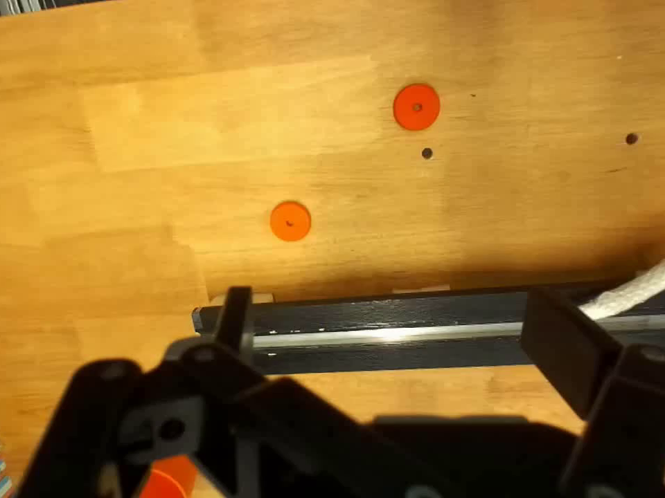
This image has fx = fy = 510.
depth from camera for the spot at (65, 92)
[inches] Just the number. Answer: 17.7
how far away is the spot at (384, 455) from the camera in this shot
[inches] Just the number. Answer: 3.0
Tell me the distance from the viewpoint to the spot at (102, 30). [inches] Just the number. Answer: 17.0
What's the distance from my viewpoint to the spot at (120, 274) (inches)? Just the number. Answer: 19.9
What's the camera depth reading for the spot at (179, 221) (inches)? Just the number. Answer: 19.0
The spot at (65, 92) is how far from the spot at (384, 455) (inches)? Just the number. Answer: 19.0
